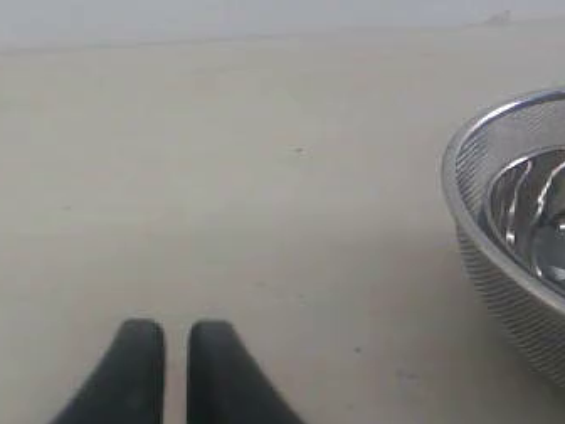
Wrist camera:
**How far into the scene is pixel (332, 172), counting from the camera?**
51.1 centimeters

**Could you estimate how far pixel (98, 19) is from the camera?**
64.3 centimeters

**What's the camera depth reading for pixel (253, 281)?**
41.9 centimeters

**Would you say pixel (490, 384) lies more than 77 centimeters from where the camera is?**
no

